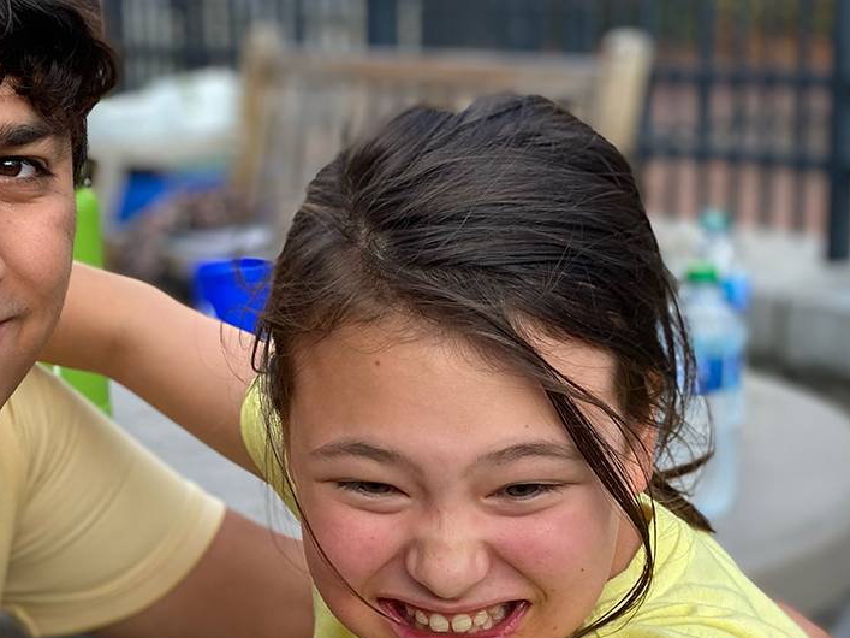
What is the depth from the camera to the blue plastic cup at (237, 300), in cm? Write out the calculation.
Edge pixels: (192, 292), (269, 292)
Actual size across the view ≈ 10.1 cm
Apparent size = 269 - 192 = 77 px
Focal length ≈ 1510 px
Depth = focal length · actual size / apparent size = 1510 · 10.1 / 77 = 198.1 cm
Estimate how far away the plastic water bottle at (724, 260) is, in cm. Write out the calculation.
Edge pixels: (708, 207), (740, 314)
Actual size across the view ≈ 22.7 cm
Apparent size = √((740 - 708)² + (314 - 207)²) = 112 px
Depth = focal length · actual size / apparent size = 1510 · 22.7 / 112 = 306.0 cm
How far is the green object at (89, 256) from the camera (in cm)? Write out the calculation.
Edge pixels: (86, 183), (98, 408)
Actual size across the view ≈ 30.6 cm
Apparent size = √((98 - 86)² + (408 - 183)²) = 225 px
Depth = focal length · actual size / apparent size = 1510 · 30.6 / 225 = 205.4 cm
